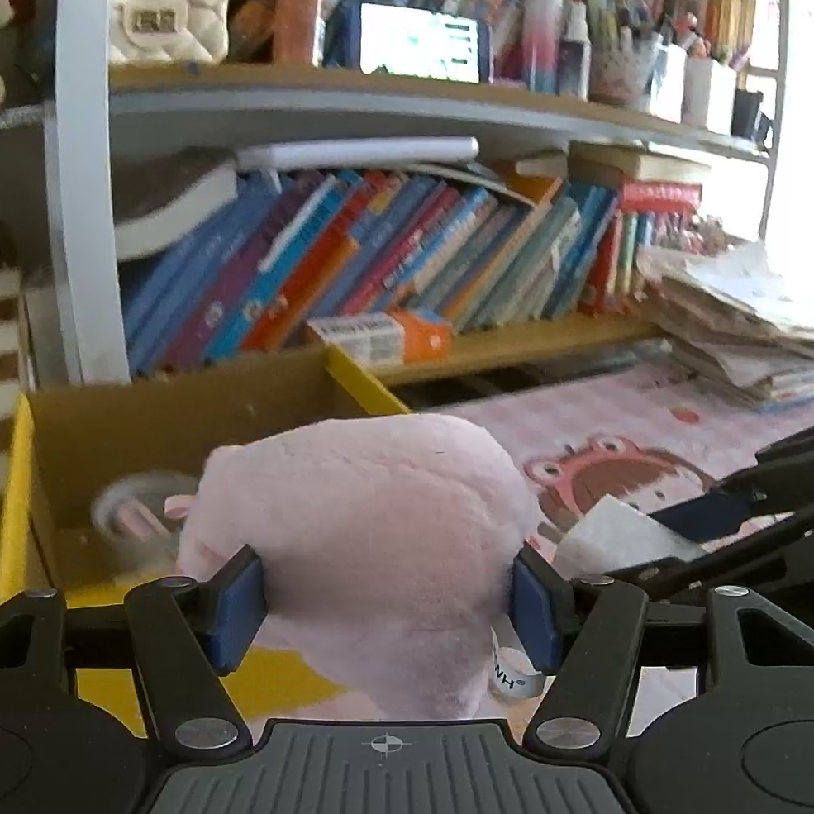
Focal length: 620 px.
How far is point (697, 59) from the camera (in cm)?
62.9
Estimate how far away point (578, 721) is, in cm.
6.3
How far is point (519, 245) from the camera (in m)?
0.726
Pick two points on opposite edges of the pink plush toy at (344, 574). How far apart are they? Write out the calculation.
Real size ≈ 6.4 cm
Edge pixels: (314, 670), (396, 416)
Size in pixels = √((396 - 314)² + (670 - 416)²) = 267 px
